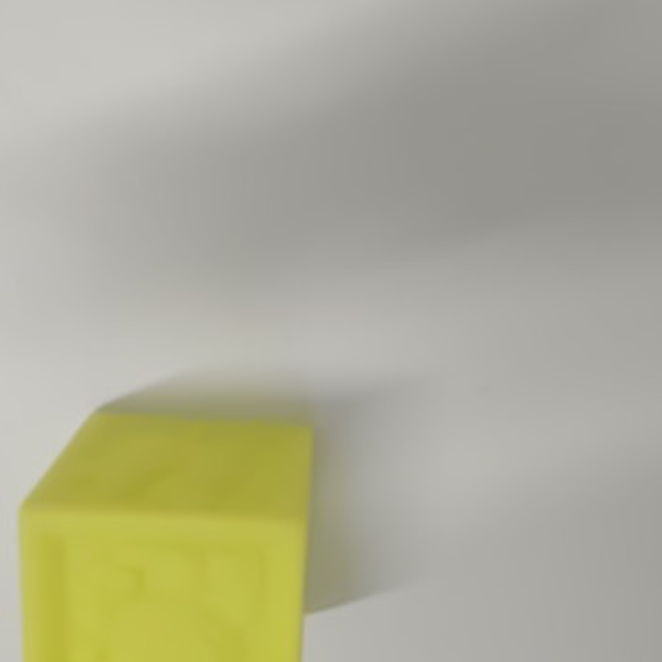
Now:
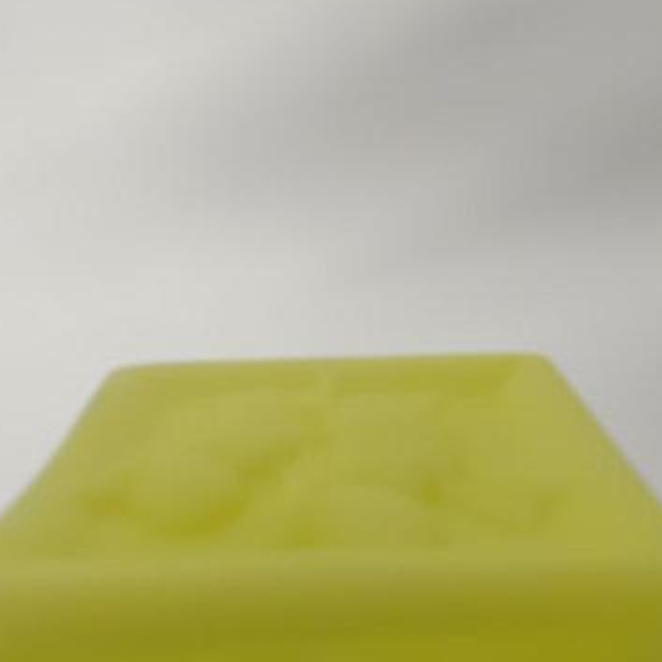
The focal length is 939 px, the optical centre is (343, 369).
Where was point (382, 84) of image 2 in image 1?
[256, 303]
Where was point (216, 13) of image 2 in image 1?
[25, 191]
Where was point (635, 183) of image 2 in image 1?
[595, 458]
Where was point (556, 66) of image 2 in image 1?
[498, 300]
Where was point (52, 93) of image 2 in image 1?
out of view
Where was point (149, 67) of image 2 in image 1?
out of view
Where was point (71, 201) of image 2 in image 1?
out of view
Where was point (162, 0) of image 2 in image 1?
out of view
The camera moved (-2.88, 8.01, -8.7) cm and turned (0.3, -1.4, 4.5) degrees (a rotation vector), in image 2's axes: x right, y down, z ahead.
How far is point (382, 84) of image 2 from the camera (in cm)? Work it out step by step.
Match in image 1: (256, 303)
Lens distortion: small
Corrected for the turn = (256, 303) rotated by (-0.3, 1.4, -4.5) degrees = (274, 314)
Parallax in y = 314 − 84 = 230 px
Pixels from centre = 314 − 369 = -55 px
Depth = (focal length × move down − pixels from centre × move ahead) ÷ parallax = (939 × 8.01 − (-55) × (-8.7)) ÷ 230 = (7521.39 − 478.5) ÷ 230 = 7042.89 ÷ 230 = 30.6 cm
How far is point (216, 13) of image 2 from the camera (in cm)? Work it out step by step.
Match in image 1: (25, 191)
Lens distortion: small
Corrected for the turn = (25, 191) rotated by (-0.3, 1.4, -4.5) degrees = (38, 222)
Parallax in y = 222 − 13 = 209 px
Pixels from centre = 222 − 369 = -147 px
Depth = (focal length × move down − pixels from centre × move ahead) ÷ parallax = (939 × 8.01 − (-147) × (-8.7)) ÷ 209 = (7521.39 − 1278.9) ÷ 209 = 6242.49 ÷ 209 = 29.9 cm
